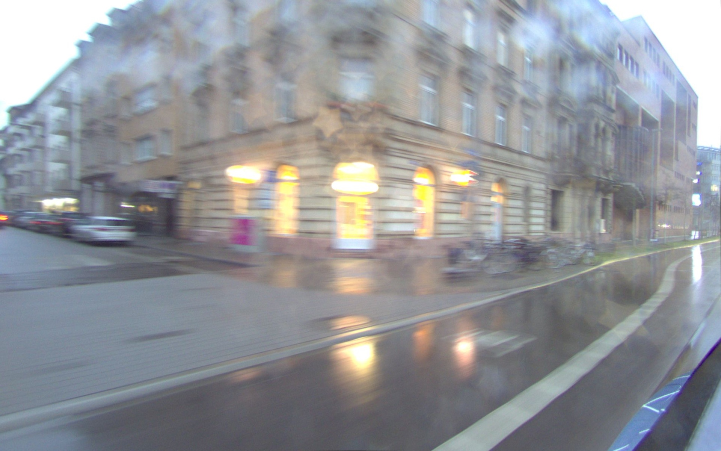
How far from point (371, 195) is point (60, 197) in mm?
35112

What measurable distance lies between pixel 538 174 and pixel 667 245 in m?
14.4

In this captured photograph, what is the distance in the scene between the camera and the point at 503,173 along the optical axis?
19.2 m

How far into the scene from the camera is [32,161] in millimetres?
43683

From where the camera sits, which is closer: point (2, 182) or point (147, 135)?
point (147, 135)

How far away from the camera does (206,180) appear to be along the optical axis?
800 inches

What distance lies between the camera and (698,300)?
766 centimetres

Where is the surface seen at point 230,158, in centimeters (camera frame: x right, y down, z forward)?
(-614, -297, 1822)

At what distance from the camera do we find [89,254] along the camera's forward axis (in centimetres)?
1452

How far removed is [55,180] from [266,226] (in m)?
32.5

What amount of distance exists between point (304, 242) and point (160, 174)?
46.2ft

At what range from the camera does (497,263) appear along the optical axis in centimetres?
1115

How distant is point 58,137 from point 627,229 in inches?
2386

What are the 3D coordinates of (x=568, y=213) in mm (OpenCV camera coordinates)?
(13924, -465, 24365)

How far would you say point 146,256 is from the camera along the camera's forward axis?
1458 cm

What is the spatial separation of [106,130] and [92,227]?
593 inches

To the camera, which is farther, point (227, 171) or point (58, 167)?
point (58, 167)

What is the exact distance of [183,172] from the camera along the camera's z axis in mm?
21494

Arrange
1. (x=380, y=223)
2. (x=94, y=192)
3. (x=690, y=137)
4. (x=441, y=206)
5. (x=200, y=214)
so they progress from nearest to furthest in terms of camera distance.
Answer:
(x=380, y=223), (x=441, y=206), (x=200, y=214), (x=94, y=192), (x=690, y=137)

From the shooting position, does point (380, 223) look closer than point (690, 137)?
Yes

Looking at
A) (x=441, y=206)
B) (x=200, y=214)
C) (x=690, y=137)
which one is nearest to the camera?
(x=441, y=206)

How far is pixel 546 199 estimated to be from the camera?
22609 mm

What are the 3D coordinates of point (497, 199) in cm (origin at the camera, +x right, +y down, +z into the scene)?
(761, -112, 1994)
